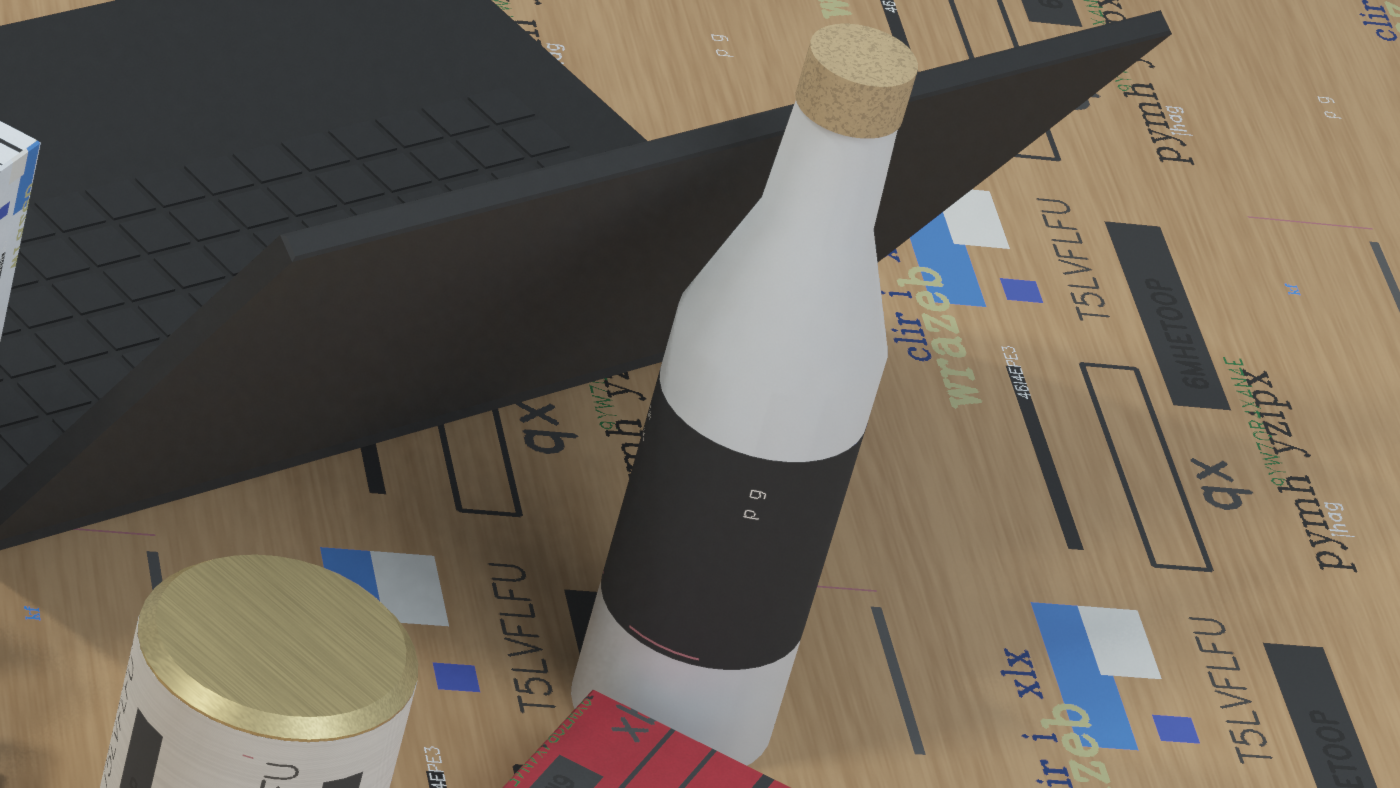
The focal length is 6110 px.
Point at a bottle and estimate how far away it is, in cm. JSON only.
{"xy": [756, 422], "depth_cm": 168.2}
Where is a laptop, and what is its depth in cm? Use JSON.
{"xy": [393, 290], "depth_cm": 167.9}
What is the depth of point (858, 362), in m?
1.68
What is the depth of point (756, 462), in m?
1.69
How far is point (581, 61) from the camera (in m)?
2.05
